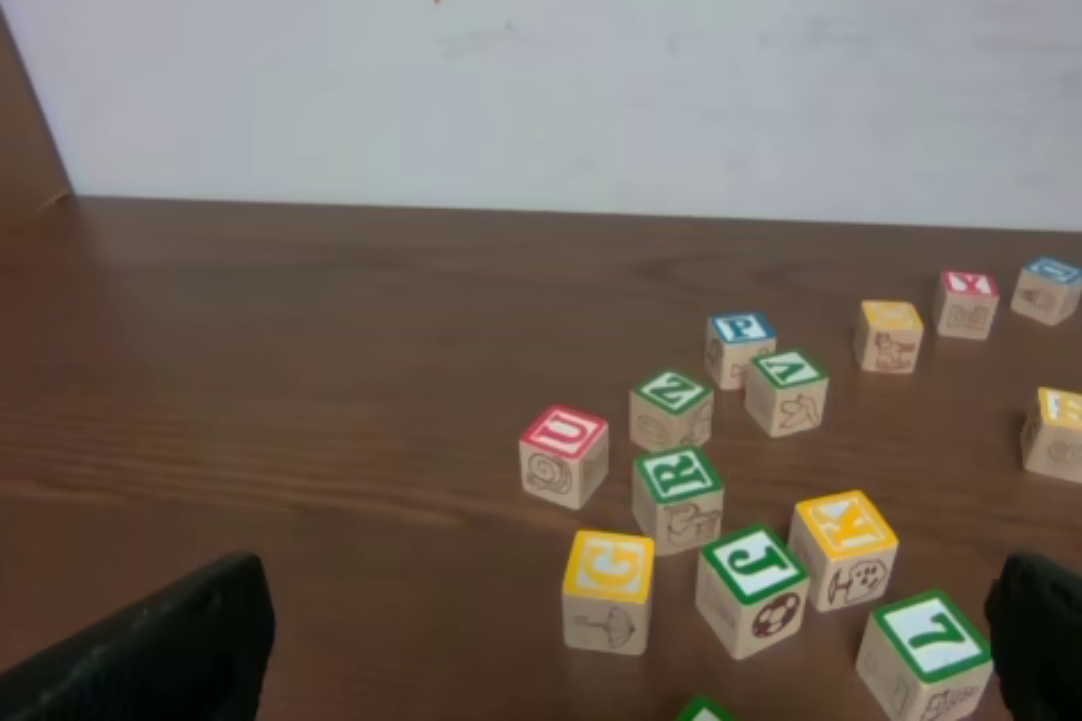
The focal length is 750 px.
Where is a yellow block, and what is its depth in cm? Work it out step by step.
Position in the image: (611, 559)
Edge pixels: (570, 562), (650, 571)
Span in pixels = sqrt((650 - 570)**2 + (571 - 562)**2) = 81 px
Real span ~ 2.9 cm
Distance = focal length * real span / span in pixels = 750 * 2.9 / 81 = 26.9 cm
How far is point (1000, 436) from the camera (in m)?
0.378
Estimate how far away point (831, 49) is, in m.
0.542
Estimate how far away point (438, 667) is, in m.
0.265
